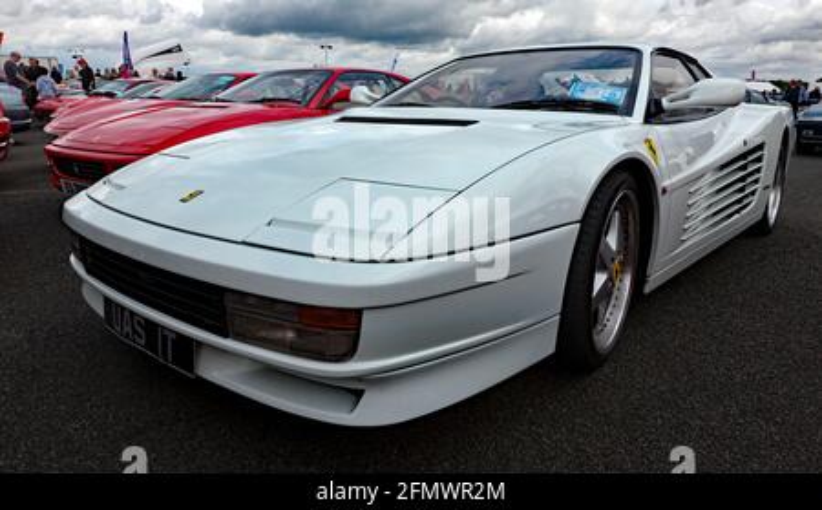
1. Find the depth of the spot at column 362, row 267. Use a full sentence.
The spot at column 362, row 267 is at a depth of 244.4 centimetres.
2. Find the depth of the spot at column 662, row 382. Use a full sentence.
The spot at column 662, row 382 is at a depth of 330.8 centimetres.
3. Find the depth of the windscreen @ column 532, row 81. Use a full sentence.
The windscreen @ column 532, row 81 is at a depth of 398.1 centimetres.
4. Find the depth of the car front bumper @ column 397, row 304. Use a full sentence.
The car front bumper @ column 397, row 304 is at a depth of 245.8 centimetres.
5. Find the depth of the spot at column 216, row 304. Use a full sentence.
The spot at column 216, row 304 is at a depth of 260.8 centimetres.
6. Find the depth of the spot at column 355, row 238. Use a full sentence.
The spot at column 355, row 238 is at a depth of 253.3 centimetres.
